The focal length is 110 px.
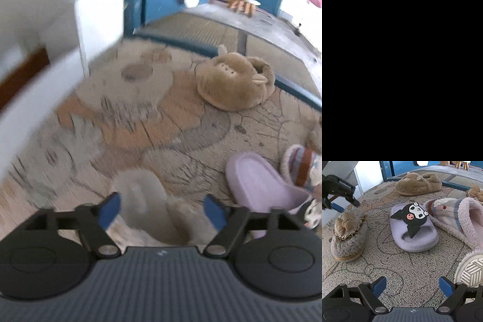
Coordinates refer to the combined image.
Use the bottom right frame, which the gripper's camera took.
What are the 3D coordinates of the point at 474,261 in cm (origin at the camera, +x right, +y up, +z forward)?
(10.7, -2.8, 13.5)

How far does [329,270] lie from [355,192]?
0.481 m

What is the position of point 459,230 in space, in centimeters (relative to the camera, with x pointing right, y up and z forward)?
(13.8, 2.9, 23.7)

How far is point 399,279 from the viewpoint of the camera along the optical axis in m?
0.214

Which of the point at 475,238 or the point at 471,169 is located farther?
the point at 471,169

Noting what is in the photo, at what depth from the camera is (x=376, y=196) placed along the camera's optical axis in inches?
21.19

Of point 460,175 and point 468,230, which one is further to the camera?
point 460,175

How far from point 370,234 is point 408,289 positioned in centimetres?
21.0

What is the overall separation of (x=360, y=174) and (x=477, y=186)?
640 millimetres

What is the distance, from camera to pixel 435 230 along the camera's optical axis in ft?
0.801

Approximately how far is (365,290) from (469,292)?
86 millimetres

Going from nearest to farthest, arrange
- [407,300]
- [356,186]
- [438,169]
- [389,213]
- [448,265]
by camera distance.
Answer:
1. [407,300]
2. [448,265]
3. [389,213]
4. [356,186]
5. [438,169]

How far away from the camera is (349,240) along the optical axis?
244mm

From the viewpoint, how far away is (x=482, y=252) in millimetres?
131

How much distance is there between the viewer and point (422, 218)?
23.2 cm

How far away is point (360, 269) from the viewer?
246 mm

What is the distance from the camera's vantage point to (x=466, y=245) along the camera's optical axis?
0.783 ft
